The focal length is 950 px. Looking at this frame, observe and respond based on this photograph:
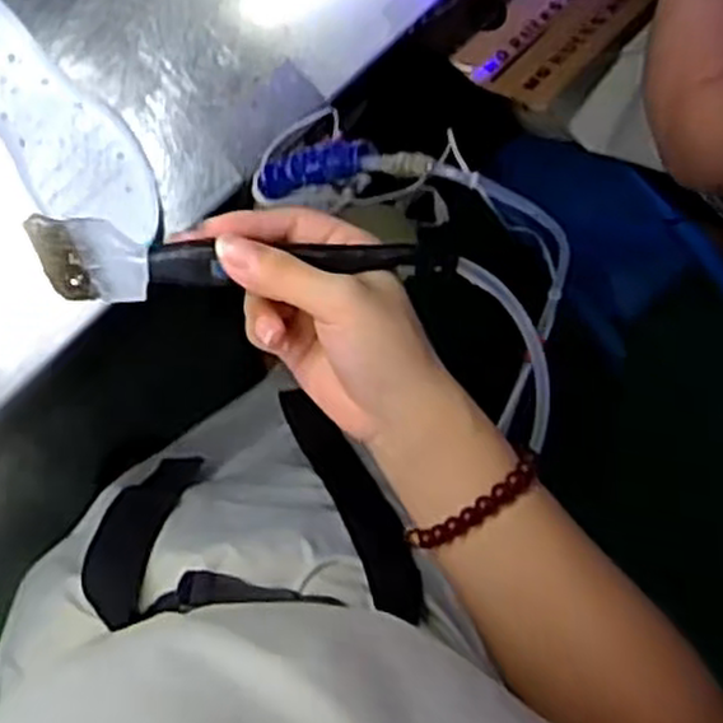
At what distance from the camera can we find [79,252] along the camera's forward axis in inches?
14.96

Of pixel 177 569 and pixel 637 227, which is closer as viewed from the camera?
pixel 177 569

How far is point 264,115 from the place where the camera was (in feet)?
2.225

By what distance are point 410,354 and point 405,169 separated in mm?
193

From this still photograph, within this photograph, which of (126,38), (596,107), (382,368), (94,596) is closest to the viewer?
(382,368)

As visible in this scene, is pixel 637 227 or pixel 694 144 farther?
pixel 637 227

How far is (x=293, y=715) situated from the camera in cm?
27.4

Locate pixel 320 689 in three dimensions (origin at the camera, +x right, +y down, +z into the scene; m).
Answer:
(-0.013, 0.093, 0.286)

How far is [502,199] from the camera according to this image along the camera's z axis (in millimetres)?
559

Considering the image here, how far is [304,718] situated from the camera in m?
0.272

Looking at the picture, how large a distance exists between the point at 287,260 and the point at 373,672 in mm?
157

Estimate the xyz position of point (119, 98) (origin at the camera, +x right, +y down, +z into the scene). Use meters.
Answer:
(-0.176, -0.192, 0.663)

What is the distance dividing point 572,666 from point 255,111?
44.0cm

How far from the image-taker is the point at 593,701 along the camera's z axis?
390mm

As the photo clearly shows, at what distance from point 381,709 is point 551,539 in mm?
137

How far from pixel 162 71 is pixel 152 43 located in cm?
2.2

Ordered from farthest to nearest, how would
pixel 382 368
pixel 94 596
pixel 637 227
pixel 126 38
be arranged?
pixel 637 227
pixel 126 38
pixel 94 596
pixel 382 368

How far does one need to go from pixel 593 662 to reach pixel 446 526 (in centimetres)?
7.2

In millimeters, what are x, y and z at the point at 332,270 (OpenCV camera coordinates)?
(-12, -38, 393)

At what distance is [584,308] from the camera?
131.4cm

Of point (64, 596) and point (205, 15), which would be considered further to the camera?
point (205, 15)

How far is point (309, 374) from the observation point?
42.9 centimetres

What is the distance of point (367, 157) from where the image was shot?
569 millimetres
